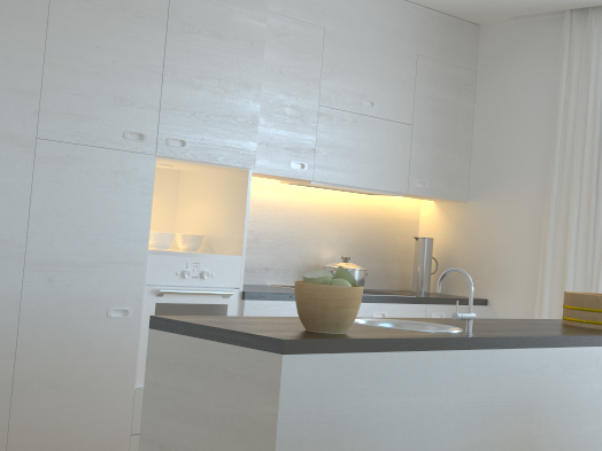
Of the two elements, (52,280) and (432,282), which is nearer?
(52,280)

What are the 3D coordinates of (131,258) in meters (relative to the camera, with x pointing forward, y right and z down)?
(4.51, -0.75, 0.15)

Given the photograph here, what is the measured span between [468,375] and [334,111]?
265 centimetres

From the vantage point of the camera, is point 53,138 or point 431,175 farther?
point 431,175

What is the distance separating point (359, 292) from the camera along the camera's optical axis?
9.79 ft

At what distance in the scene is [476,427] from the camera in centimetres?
329

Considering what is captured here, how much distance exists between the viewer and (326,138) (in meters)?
5.61

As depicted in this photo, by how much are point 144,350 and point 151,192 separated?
0.71 metres

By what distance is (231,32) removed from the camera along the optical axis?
484cm

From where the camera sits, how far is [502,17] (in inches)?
248

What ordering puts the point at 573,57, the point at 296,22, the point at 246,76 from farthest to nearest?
the point at 573,57
the point at 296,22
the point at 246,76

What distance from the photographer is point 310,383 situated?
2766 mm

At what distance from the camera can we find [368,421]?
293cm

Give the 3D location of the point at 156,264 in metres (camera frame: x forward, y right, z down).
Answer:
(4.63, -0.65, 0.18)

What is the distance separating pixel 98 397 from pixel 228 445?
174 cm

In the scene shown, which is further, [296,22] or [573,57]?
[573,57]

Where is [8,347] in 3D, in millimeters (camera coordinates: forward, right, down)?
(4112, -1176, 488)

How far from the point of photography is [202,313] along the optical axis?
15.8ft

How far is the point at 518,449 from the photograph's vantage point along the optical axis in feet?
11.4

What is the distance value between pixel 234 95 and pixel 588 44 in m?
2.28

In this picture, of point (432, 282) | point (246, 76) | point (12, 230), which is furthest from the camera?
point (432, 282)

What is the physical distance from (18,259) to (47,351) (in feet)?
1.35

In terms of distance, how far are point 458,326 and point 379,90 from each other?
2475mm
